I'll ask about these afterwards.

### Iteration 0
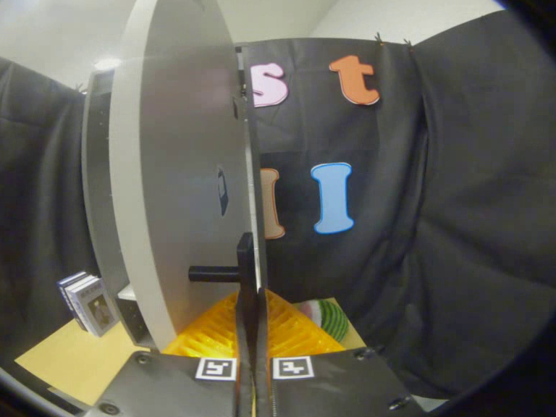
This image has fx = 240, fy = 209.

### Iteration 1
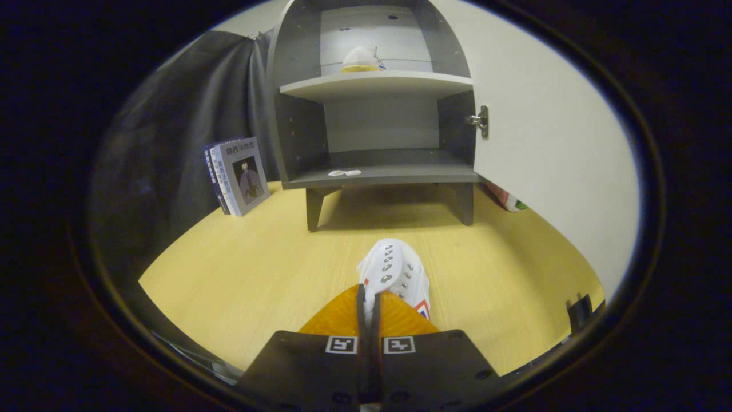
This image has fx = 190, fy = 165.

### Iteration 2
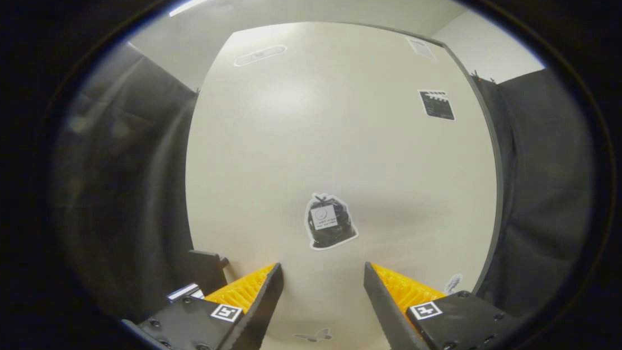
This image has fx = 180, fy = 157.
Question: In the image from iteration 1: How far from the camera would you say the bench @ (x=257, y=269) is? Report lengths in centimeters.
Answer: 27.6

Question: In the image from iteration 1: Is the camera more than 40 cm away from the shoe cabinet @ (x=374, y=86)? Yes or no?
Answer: No

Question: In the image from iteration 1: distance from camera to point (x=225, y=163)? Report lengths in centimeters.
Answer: 38.1

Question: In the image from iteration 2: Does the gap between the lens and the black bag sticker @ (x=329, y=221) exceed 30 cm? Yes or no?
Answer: No

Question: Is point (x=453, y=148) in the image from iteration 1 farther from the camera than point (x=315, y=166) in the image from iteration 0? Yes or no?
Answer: No

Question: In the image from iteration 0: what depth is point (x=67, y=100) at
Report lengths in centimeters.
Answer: 69.5

